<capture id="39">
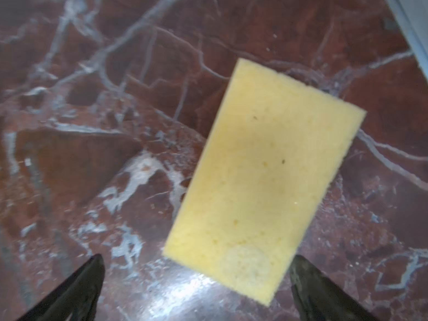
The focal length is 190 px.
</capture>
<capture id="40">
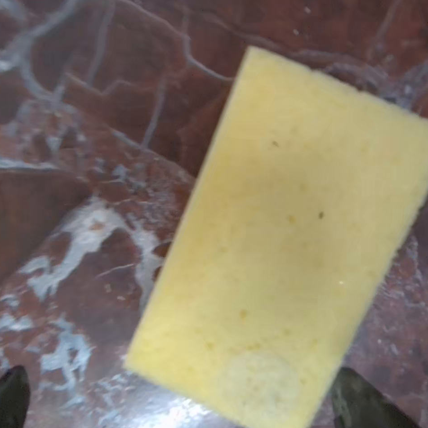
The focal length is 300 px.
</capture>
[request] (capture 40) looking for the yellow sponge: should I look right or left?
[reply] Right
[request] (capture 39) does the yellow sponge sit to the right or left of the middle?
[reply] Right
